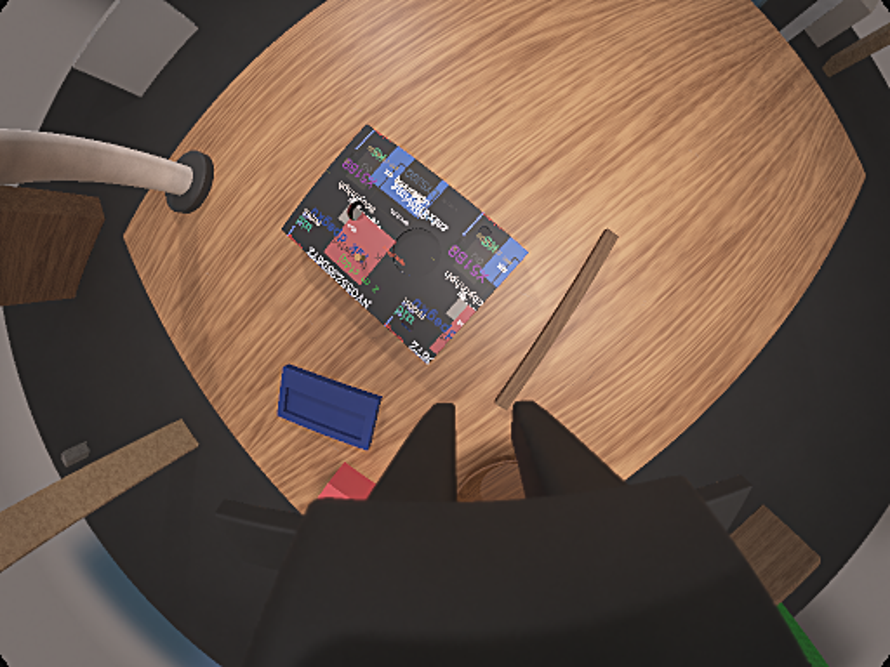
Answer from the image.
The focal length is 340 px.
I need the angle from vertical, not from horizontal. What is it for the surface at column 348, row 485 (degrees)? ~1 deg
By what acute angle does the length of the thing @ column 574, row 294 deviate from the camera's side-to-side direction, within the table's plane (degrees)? ~58 deg
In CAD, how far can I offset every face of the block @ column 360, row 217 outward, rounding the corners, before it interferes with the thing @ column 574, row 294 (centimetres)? ~5.7 centimeters
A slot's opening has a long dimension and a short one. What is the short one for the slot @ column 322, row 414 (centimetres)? ~3.2 centimeters
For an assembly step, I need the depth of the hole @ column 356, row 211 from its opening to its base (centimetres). ~1.5 centimeters
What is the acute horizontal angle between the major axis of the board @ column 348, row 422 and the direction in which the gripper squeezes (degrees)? ~17 deg
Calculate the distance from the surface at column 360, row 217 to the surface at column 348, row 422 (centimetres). ~22.3 centimeters
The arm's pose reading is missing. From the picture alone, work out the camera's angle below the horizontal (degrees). ~80 deg
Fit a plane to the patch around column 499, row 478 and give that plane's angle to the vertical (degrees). ~89 deg
